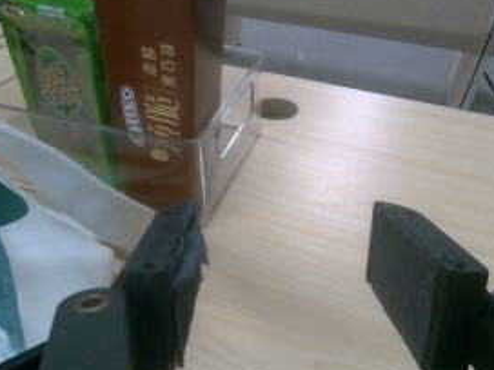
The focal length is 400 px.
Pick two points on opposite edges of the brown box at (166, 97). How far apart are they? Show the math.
Physical span ≈ 6.7 cm
Endpoints: (111, 97), (218, 97)
Span in the image = 218 - 111 = 107 px
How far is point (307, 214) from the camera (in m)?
0.309
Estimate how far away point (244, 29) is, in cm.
233.7
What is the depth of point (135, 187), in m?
0.283
